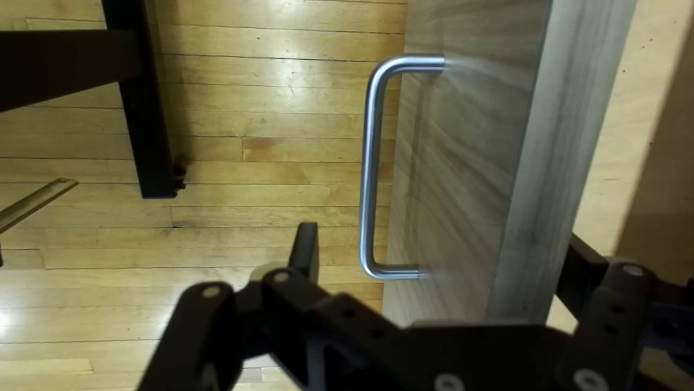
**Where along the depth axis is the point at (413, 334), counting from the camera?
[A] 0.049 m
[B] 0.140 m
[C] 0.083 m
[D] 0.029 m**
[C] 0.083 m

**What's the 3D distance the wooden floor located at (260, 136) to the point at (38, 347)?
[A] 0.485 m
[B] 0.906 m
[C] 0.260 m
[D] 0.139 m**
[B] 0.906 m

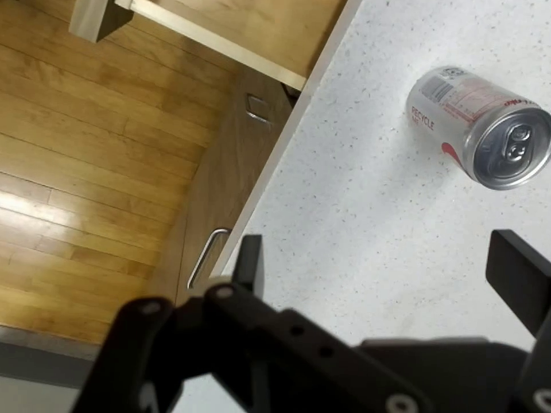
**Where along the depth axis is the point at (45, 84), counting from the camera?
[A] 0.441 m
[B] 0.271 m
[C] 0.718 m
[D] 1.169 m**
[D] 1.169 m

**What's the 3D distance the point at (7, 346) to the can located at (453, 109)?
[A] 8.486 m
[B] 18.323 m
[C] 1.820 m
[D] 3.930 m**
[C] 1.820 m

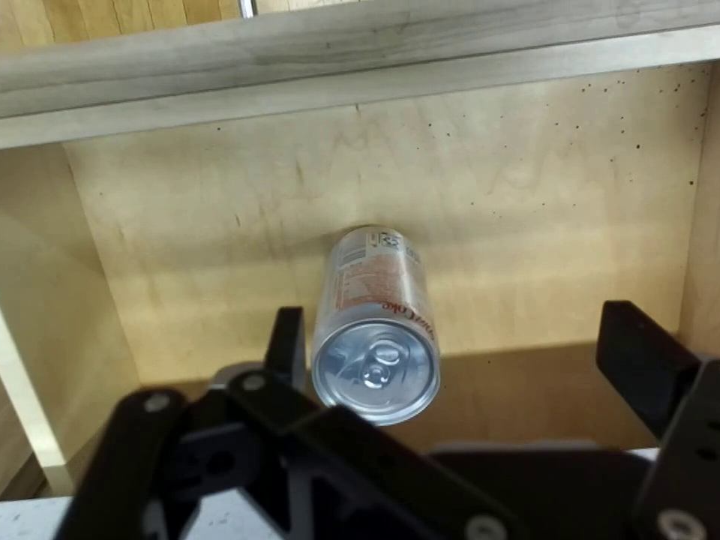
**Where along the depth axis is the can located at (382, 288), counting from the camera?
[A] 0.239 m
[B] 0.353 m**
[A] 0.239 m

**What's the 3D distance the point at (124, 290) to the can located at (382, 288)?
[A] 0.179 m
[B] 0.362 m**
[A] 0.179 m

